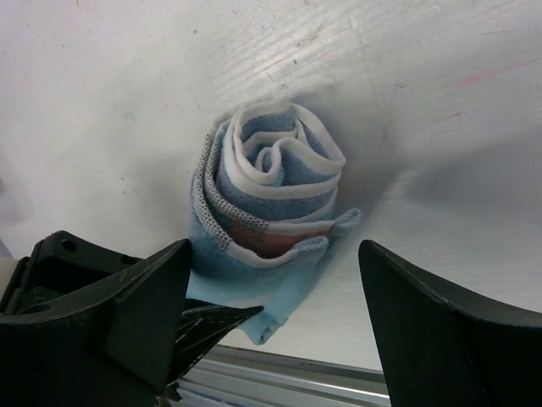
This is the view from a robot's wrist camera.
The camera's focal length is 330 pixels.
From the lens, the light blue towel at x=267, y=199 is about 0.135 meters away.
The camera sees the tabletop at x=127, y=84 at a depth of 0.238 meters.
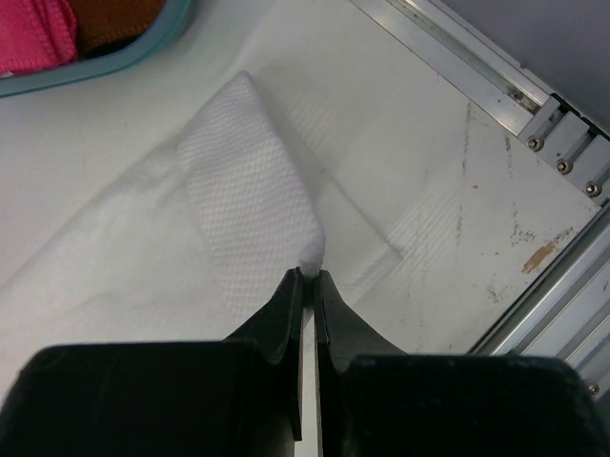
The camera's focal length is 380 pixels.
From the lens, the hot pink towel at x=29, y=32 is about 0.219 meters away.
The camera sees the point at x=485, y=111 at a depth of 0.284 meters.
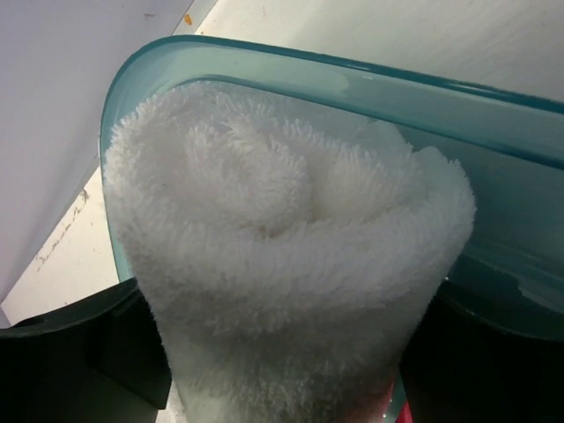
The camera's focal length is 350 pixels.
From the lens, the teal tub at x=352, y=74 is about 0.084 meters away.
The camera sees the white towel at x=282, y=256 at a depth of 0.063 meters.
